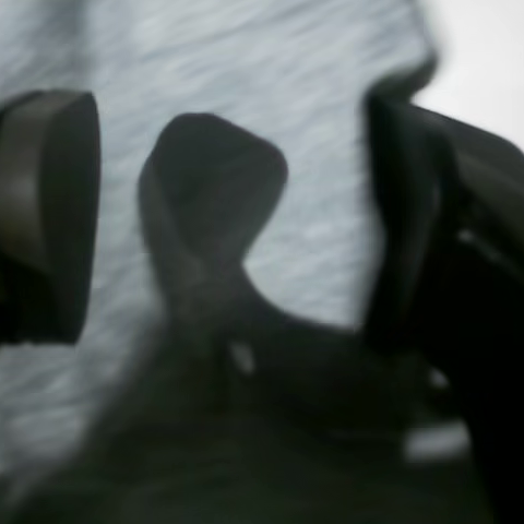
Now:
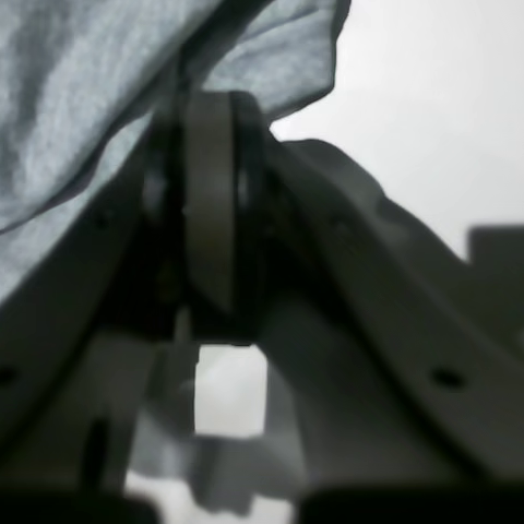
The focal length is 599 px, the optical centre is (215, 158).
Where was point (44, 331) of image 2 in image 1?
on the gripper
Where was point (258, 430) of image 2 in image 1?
out of view
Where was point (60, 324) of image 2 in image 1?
on the gripper
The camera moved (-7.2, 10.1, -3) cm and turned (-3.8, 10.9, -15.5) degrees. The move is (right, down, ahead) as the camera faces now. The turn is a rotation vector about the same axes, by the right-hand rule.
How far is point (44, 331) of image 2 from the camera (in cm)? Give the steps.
Match in image 1: it moves with the camera, so can't triangulate
Depth by eye: about 6.4 cm
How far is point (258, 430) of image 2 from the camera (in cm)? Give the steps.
Match in image 1: out of view, so can't triangulate
Depth by eye: about 15.7 cm
